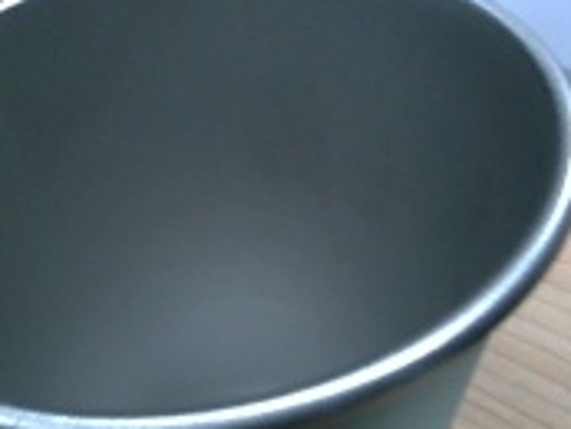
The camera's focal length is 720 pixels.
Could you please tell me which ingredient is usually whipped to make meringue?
Egg whites, usually with sugar.
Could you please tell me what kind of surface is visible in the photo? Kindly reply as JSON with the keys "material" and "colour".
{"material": "wood or wood-look", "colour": "light brown"}
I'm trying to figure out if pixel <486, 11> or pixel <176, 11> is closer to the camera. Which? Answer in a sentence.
In the depth comparison of pixel <486, 11> and pixel <176, 11>, the closer one is pixel <486, 11>.
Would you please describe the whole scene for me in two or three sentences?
This is a close, slightly blurry view looking into a round container with a dark grey interior and a shiny metallic rim. A bit of its pale greenish outside shows at the bottom. A light brown surface with wood grain is visible at the lower right, and there is a pale bluish area in the upper right corner.
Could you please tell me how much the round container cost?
Sorry, the photo can't show that.
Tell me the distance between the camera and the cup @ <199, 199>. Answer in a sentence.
Seen from the camera, the cup @ <199, 199> lies at a depth of 13.6 centimeters.
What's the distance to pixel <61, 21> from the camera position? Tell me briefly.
Pixel <61, 21> is at a depth of 11.1 centimeters.
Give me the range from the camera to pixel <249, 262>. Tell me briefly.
Pixel <249, 262> is at a depth of 14.4 centimeters.
